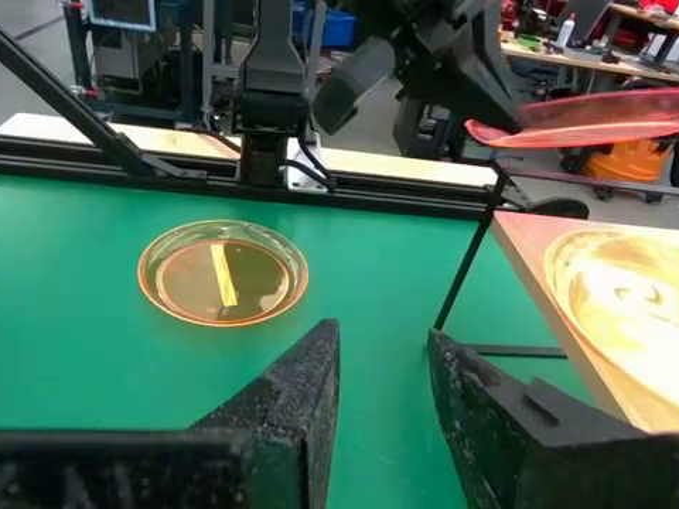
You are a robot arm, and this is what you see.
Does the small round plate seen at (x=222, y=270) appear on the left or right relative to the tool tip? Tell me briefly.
Left for the small round plate seen at (x=222, y=270).
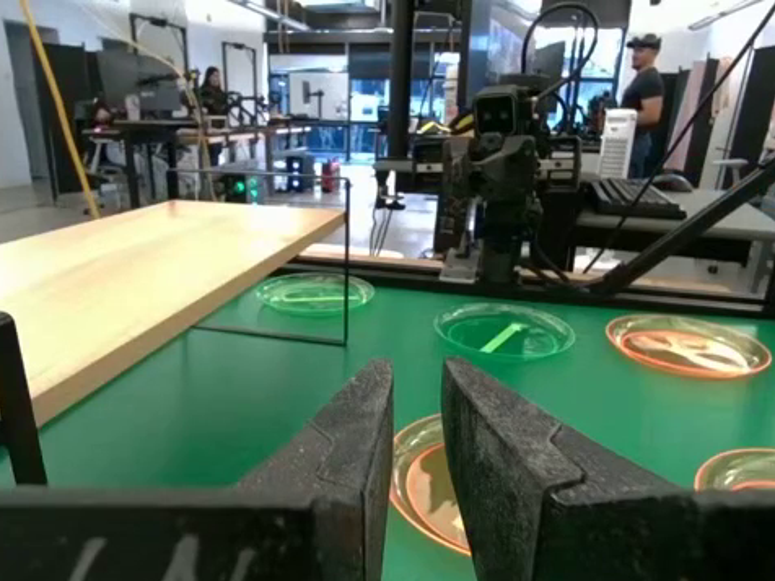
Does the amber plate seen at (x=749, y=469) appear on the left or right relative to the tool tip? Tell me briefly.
Right for the amber plate seen at (x=749, y=469).
